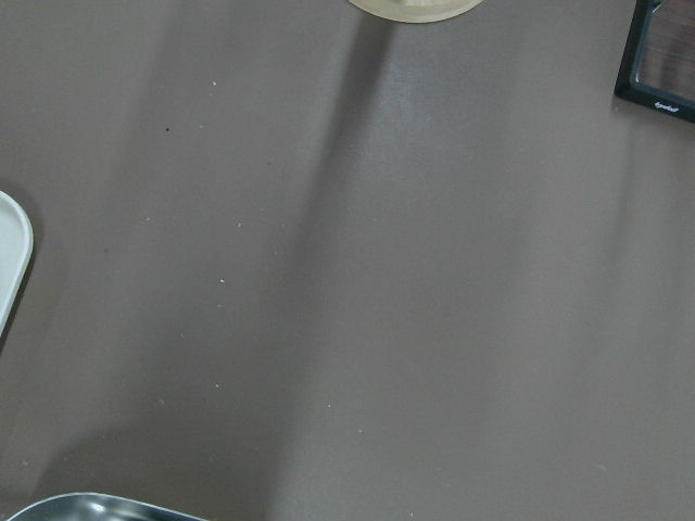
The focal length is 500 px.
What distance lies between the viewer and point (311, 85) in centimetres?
33.6

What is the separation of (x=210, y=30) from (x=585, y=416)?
35.2 centimetres

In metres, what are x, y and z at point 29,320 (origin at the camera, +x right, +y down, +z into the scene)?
(-0.196, 0.038, 0.308)

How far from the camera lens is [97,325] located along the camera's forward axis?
0.31m

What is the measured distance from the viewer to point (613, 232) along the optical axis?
33.4 cm

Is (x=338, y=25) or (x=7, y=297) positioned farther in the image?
(x=338, y=25)

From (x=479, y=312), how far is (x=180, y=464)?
0.21 metres

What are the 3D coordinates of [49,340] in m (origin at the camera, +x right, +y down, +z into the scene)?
(-0.184, 0.050, 0.307)

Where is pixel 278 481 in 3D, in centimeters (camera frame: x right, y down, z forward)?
(-4.3, 13.5, 30.4)

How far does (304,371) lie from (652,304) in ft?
0.76

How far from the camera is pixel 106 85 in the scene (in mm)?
328

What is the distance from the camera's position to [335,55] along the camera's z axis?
33.9 cm

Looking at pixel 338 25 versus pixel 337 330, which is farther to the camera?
pixel 338 25

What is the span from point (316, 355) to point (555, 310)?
157 millimetres

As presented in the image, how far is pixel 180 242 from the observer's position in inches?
12.55

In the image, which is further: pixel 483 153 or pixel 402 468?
pixel 483 153

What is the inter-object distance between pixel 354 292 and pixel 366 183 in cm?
7.2

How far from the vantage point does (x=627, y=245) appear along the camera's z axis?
334 mm

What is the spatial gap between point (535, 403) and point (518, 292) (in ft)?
0.23

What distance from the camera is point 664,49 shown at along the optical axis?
1.141 ft

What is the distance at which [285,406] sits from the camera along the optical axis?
0.31 meters
